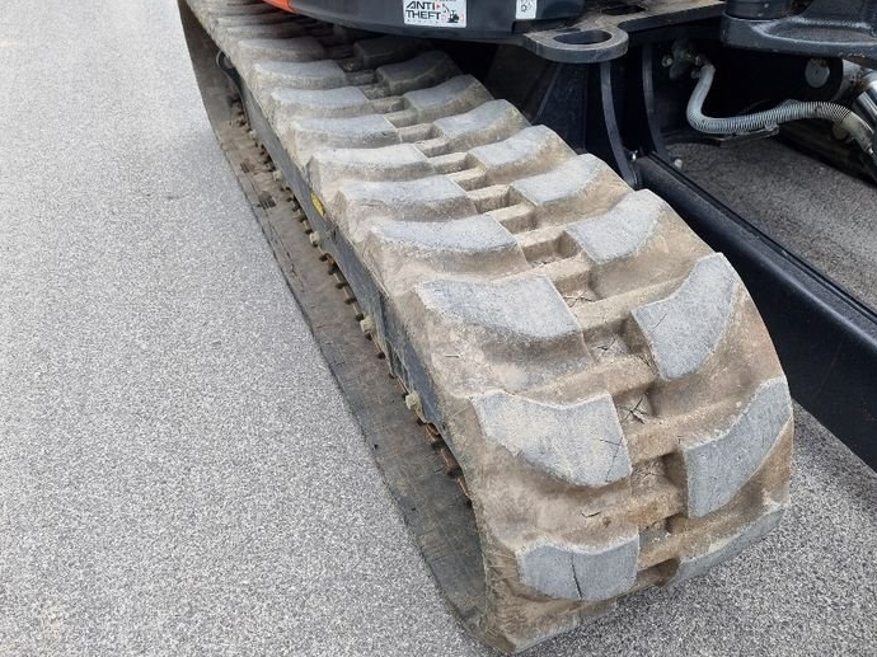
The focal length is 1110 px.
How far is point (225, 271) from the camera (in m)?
2.321
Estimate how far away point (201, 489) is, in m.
1.768
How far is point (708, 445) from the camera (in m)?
1.254
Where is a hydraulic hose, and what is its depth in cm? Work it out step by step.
Pixel: (773, 115)
Endpoints: (689, 104), (871, 128)
Apparent size = √((871 - 689)² + (128 - 104)²) = 184 px
Actual size ≈ 29.8 cm
Depth = focal length × actual size / apparent size = 1110 × 29.8 / 184 = 179.8 cm
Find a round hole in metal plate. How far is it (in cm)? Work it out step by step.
Pixel: (584, 37)
Endpoints: (554, 38), (611, 36)
Apparent size = √((611 - 554)² + (38 - 36)²) = 57 px
Actual size ≈ 8.0 cm
Depth = focal length × actual size / apparent size = 1110 × 8.0 / 57 = 155.8 cm
